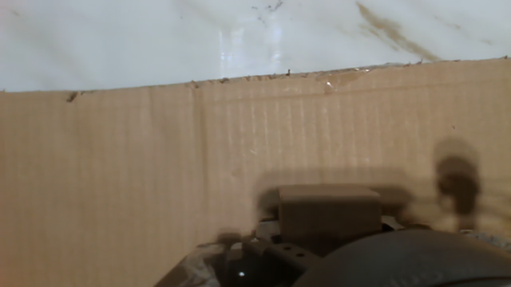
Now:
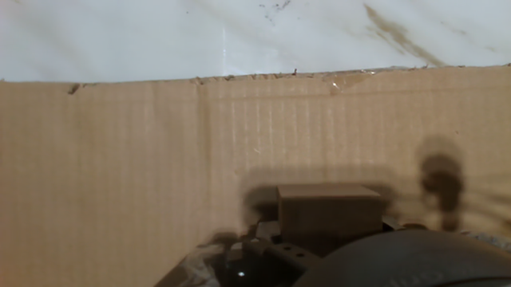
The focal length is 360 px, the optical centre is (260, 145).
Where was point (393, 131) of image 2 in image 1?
[389, 128]
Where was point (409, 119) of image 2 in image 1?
[405, 116]
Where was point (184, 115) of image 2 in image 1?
[180, 118]
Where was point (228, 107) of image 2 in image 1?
[224, 109]
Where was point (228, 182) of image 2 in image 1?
[226, 184]
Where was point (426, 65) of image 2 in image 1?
[421, 61]
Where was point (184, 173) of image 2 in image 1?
[182, 176]
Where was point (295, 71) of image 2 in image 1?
[288, 71]
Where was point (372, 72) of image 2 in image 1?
[366, 69]
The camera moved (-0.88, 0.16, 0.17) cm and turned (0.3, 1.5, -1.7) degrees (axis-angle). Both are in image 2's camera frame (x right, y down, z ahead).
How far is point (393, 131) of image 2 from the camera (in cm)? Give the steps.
Match in image 1: (389, 128)
Lens distortion: small
With the camera's turn undone = (389, 128) rotated by (-0.3, -1.5, 1.7) degrees = (379, 134)
Parallax in x = 379 - 393 = -14 px
Pixels from centre = 379 - 260 = 119 px
Depth = (focal length * move right - pixels from centre * move ahead) / parallax = (360 * (-0.88) - 119 * 0.17) / (-14) = (-316.8 - 20.23) / (-14) = -337.03 / (-14) = 24.1 cm
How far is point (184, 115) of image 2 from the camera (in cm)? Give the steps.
Match in image 1: (180, 118)
Lens distortion: small
With the camera's turn undone = (180, 118) rotated by (-0.3, -1.5, 1.7) degrees = (171, 117)
Parallax in x = 171 - 184 = -13 px
Pixels from centre = 171 - 260 = -89 px
Depth = (focal length * move right - pixels from centre * move ahead) / parallax = (360 * (-0.88) - (-89) * 0.17) / (-13) = (-316.8 - (-15.13)) / (-13) = -301.67 / (-13) = 23.2 cm
